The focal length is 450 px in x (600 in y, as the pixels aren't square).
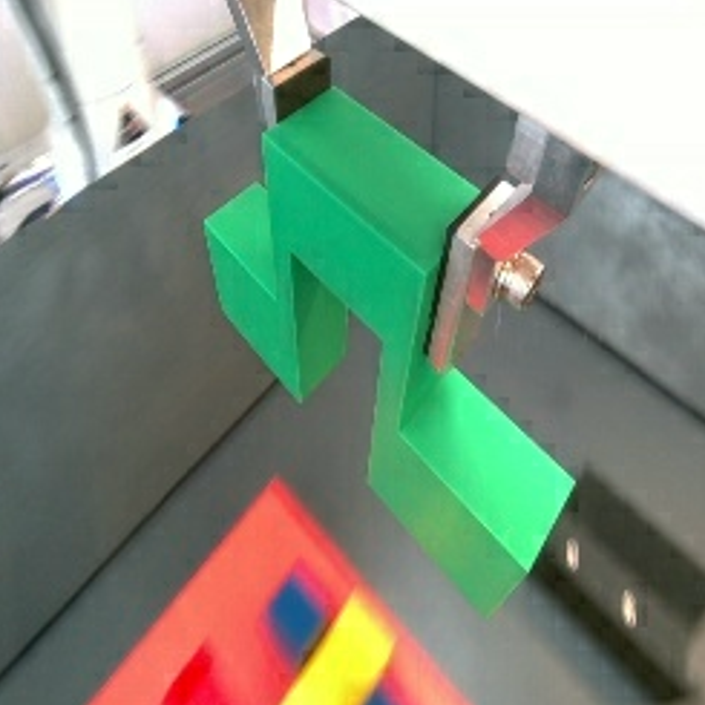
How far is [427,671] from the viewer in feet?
1.01

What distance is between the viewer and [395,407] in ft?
0.51

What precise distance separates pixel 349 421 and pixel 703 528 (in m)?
0.34

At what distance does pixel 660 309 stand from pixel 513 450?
1.419ft

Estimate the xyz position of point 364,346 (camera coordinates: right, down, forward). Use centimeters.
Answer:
(1.3, -0.5, 51.0)

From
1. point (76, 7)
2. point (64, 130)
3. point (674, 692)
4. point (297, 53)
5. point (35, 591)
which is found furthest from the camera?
point (64, 130)

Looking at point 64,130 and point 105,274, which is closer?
point 105,274

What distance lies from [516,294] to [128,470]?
0.38m

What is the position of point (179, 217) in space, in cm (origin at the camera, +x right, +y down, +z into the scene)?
(-16.0, -9.4, 41.2)

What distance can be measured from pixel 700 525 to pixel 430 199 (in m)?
0.45

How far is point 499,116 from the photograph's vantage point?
1.831 ft

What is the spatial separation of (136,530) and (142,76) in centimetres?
36.9

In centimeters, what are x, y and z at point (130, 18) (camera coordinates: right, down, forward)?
(-23.2, -26.3, 46.3)

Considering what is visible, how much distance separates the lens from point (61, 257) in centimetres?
35.5

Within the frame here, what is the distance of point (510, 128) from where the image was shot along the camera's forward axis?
550 mm

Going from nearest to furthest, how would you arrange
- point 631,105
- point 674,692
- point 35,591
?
point 631,105, point 674,692, point 35,591

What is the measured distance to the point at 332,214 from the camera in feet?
0.44

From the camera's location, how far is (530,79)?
69mm

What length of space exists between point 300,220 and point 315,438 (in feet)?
1.05

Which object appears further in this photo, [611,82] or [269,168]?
[269,168]

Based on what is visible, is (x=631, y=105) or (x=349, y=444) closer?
(x=631, y=105)

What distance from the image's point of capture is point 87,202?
36.5cm

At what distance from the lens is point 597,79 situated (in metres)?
0.06
